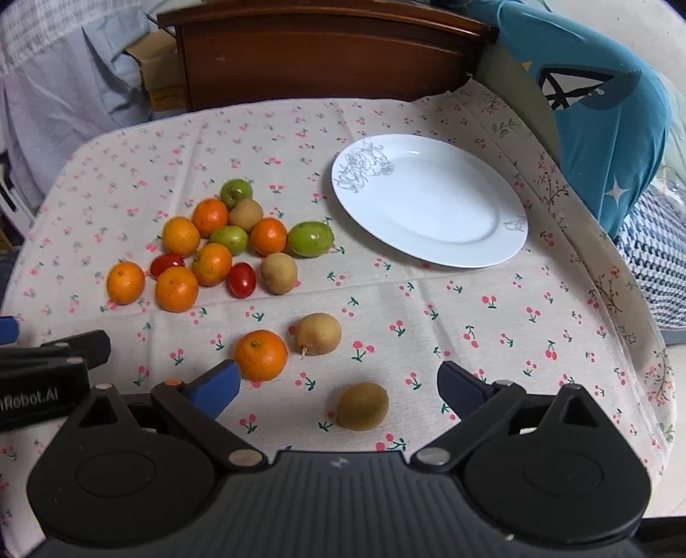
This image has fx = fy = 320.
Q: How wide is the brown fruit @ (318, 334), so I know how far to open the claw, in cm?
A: 3 cm
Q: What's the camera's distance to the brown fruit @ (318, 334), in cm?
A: 19 cm
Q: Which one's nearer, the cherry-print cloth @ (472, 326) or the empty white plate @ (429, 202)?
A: the cherry-print cloth
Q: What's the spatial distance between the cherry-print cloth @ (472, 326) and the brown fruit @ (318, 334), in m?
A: 0.12 m
